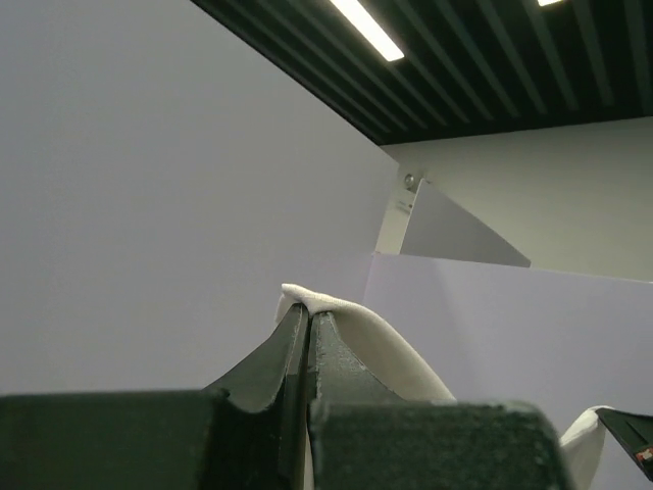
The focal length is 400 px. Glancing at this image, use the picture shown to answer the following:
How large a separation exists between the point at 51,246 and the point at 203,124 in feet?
1.098

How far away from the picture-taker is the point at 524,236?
8.940 ft

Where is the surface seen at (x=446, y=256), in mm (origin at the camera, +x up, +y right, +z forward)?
(-31, 416, 1463)

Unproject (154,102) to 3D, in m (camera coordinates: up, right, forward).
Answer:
(0.253, -0.310, 0.684)

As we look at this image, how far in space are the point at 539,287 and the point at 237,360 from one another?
660 mm

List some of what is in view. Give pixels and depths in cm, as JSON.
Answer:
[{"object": "cream-white t-shirt", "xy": [383, 347], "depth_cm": 15.6}]

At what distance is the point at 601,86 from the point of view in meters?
2.371

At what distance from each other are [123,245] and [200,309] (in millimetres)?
192

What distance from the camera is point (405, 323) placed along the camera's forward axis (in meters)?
1.046

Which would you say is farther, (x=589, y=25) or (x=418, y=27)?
(x=418, y=27)

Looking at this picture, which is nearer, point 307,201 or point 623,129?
point 307,201

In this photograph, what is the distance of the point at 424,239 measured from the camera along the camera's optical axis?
1.335 m

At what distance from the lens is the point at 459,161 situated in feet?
10.826

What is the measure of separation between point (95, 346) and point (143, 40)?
0.516 m

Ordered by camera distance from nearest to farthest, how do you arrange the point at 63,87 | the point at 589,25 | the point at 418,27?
1. the point at 63,87
2. the point at 589,25
3. the point at 418,27

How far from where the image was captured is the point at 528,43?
232.9 centimetres

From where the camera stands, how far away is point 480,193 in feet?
10.070

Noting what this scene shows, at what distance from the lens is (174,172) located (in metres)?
0.721
